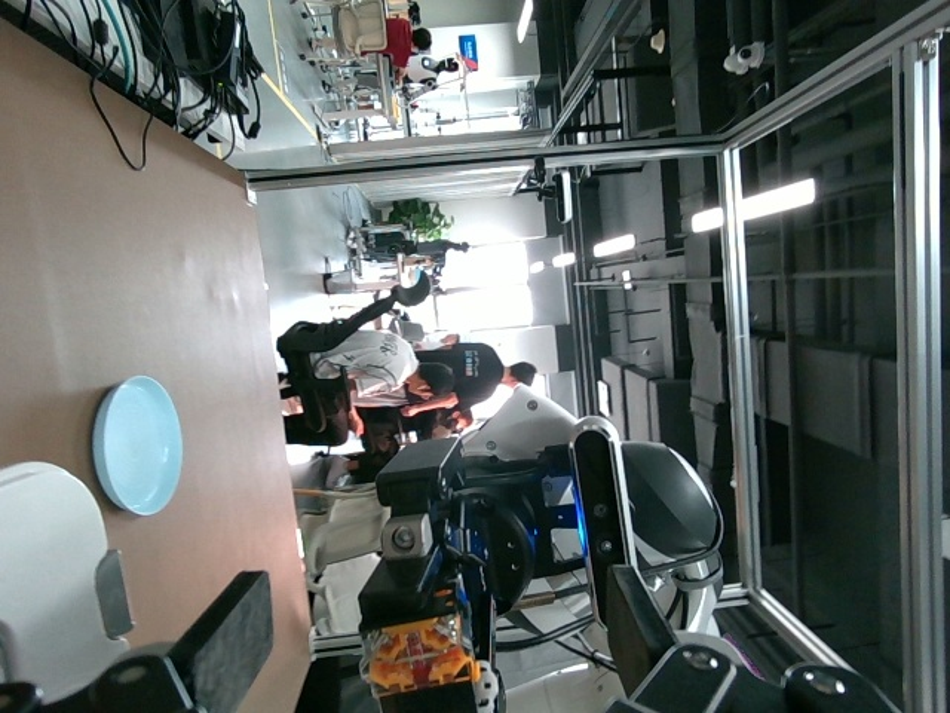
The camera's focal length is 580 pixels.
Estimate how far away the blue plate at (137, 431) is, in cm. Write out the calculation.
Actual span ≈ 17.9 cm
Opposite edges: (137, 376), (137, 513)
Apparent span = 513 - 376 = 137 px
Distance = focal length · actual span / apparent span = 580 · 17.9 / 137 = 75.8 cm
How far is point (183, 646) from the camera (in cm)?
11.5
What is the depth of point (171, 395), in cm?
89.3
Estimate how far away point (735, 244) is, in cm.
143.2
